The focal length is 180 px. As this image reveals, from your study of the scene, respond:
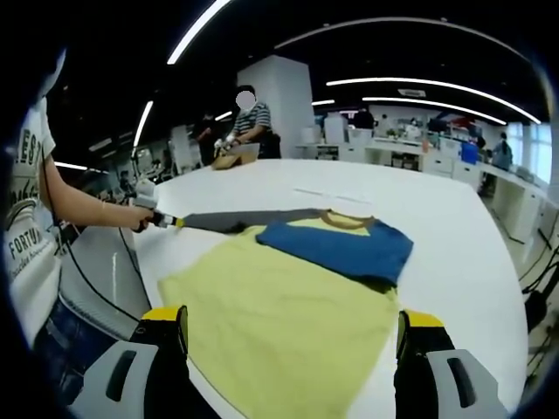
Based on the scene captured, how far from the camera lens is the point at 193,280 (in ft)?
0.972

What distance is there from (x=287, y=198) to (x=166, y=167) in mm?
5035

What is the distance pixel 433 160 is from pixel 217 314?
8.177ft

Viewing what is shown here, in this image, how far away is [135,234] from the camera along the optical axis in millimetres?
513

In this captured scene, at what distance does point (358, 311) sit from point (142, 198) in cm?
51.8

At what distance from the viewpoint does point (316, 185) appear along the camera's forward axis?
0.715 meters

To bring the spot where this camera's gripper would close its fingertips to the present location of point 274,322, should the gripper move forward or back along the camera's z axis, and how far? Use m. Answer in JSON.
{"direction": "forward", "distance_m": 0.088}

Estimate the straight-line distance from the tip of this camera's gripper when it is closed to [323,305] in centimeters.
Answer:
12.4

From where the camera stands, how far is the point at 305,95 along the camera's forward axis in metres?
3.011

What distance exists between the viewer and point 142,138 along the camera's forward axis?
3.348 meters

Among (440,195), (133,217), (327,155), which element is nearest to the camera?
(133,217)

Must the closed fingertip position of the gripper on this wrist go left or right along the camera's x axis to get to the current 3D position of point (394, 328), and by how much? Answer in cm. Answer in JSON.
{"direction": "right", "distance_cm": 12.0}

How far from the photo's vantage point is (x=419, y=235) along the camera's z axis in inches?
13.39

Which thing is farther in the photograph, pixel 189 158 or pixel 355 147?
pixel 189 158

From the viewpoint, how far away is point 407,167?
3966mm

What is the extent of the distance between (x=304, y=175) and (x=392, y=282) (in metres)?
0.727

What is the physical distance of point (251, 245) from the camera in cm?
38.1

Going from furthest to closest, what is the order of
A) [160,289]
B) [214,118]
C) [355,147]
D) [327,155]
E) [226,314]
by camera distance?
1. [327,155]
2. [355,147]
3. [214,118]
4. [160,289]
5. [226,314]

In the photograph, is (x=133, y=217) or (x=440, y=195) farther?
(x=440, y=195)

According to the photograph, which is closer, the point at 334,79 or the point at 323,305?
the point at 323,305

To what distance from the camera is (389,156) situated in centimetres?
402.8

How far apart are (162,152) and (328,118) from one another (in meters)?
4.340

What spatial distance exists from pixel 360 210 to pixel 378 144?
90.32 inches

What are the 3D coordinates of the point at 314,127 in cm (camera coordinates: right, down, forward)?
(39.3, -154.6, 264.8)

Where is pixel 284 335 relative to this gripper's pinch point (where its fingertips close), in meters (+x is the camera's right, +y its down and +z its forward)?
(-0.017, 0.081, 0.069)

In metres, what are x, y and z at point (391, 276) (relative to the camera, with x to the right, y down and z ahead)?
(0.154, 0.079, 0.241)

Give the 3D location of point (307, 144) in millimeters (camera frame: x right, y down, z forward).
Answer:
(293, -1258, 2731)
